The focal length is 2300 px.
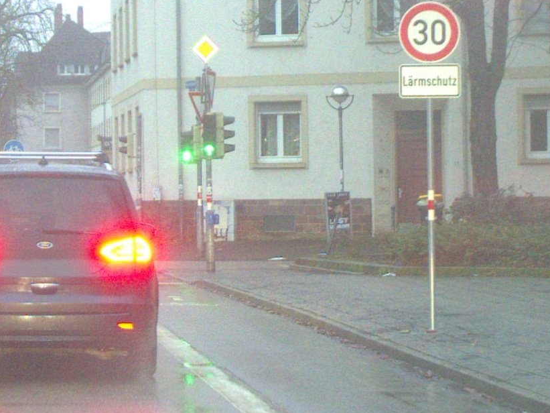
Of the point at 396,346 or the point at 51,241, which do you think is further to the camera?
the point at 396,346

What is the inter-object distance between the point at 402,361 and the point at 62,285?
6.22 meters

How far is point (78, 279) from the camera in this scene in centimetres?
1722

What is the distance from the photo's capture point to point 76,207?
1721 centimetres

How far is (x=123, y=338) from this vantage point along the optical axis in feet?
56.3

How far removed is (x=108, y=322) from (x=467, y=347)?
441 cm

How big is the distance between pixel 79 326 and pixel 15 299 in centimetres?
52

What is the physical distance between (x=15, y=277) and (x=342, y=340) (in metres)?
6.06

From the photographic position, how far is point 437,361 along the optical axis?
19.8m

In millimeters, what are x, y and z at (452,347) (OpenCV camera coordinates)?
(1586, 1254, 20584)

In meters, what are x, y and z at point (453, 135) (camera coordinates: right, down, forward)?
(4.37, -1.74, 56.60)

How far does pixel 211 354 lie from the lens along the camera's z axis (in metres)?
20.4

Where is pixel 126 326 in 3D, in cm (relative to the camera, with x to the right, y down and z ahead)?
(-113, 90, 1731)

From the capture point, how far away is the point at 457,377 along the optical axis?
61.4 ft

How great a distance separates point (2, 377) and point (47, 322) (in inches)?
27.2

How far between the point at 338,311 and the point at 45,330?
929 cm

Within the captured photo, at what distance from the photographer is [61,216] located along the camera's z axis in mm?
17260

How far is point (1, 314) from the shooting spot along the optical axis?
17133 mm

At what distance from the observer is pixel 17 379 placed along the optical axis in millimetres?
17153
